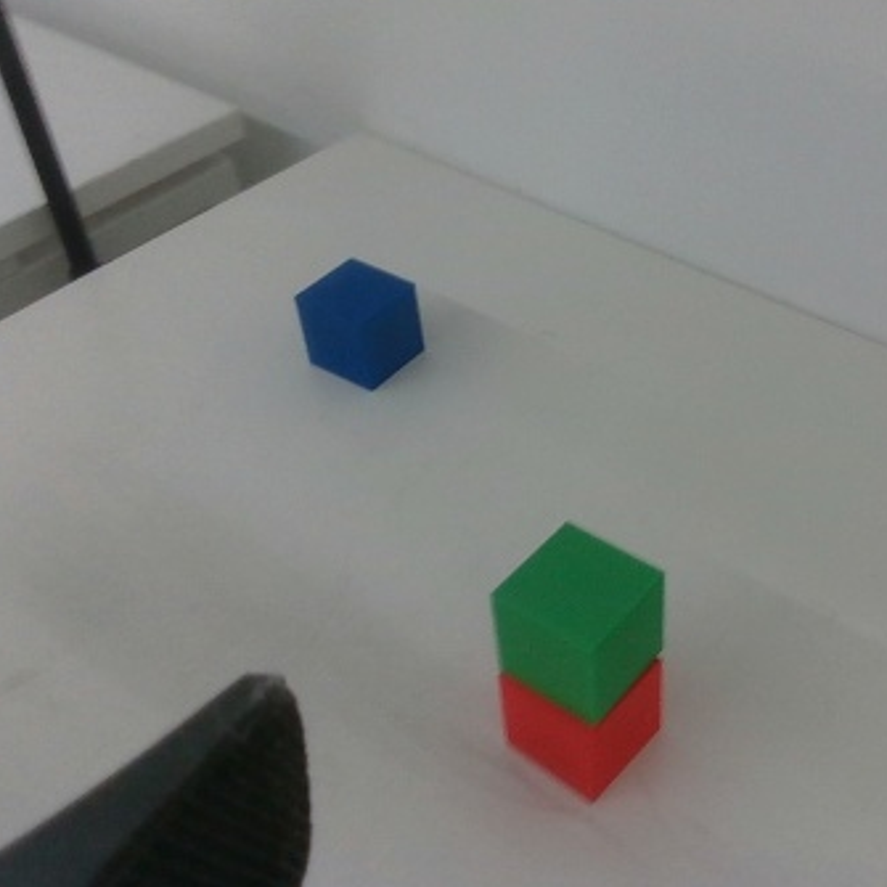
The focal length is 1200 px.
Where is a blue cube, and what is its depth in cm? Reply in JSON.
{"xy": [358, 321], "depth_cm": 67.6}
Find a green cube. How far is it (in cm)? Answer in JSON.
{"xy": [581, 602], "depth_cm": 46.6}
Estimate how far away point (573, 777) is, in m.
0.520
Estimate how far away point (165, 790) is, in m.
0.089
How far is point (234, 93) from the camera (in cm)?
103.3
